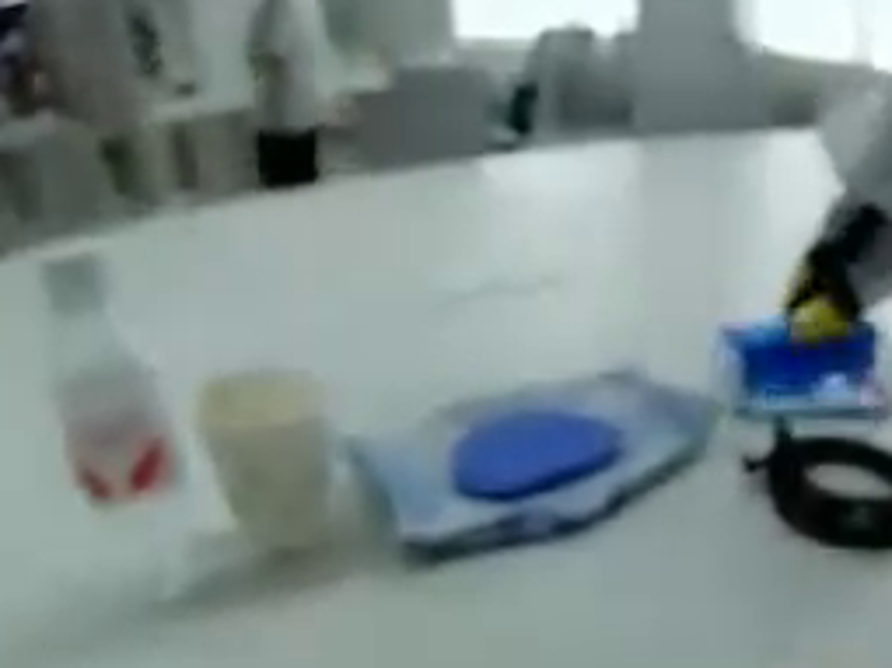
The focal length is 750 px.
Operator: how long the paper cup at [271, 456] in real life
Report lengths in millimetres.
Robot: It measures roughly 96 mm.
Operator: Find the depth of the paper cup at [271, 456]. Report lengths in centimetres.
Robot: Around 34.2 cm.
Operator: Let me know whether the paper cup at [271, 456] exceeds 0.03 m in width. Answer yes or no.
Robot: yes
